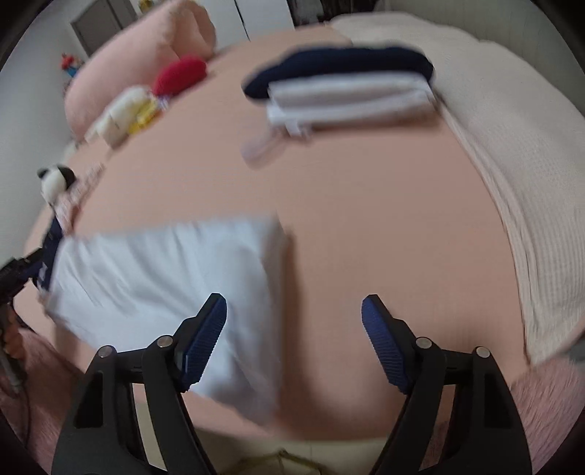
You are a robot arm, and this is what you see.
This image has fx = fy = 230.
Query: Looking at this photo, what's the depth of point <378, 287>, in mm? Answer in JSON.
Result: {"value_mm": 145}
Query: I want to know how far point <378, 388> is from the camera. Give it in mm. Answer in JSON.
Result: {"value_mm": 112}
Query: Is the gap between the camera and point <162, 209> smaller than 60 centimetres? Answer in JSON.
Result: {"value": true}
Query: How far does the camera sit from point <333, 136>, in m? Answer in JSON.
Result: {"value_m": 0.237}
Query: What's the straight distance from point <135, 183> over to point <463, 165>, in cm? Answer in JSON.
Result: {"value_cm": 46.4}
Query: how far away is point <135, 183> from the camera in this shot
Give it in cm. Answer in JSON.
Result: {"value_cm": 30.8}
